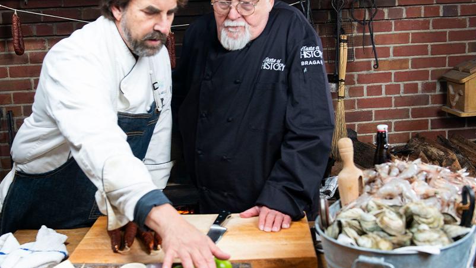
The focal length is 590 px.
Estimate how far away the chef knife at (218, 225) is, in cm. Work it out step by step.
Edge pixels: (229, 212), (211, 240)
Real size across the line of sight ≈ 10.5 cm
Size in pixels = sqrt((229 - 211)^2 + (240 - 212)^2) = 33 px
Distance = focal length * real size / size in pixels = 590 * 10.5 / 33 = 187.7 cm
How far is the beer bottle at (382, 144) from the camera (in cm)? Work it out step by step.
Edge pixels: (384, 124), (381, 164)
Real size across the line of sight ≈ 13.0 cm
Size in pixels = sqrt((384 - 381)^2 + (164 - 124)^2) = 40 px
Distance = focal length * real size / size in pixels = 590 * 13.0 / 40 = 191.8 cm
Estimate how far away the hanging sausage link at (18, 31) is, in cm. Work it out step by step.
Edge pixels: (13, 12), (20, 55)
Real size across the line of sight ≈ 25.9 cm
Size in pixels = sqrt((20 - 13)^2 + (55 - 12)^2) = 44 px
Distance = focal length * real size / size in pixels = 590 * 25.9 / 44 = 347.3 cm
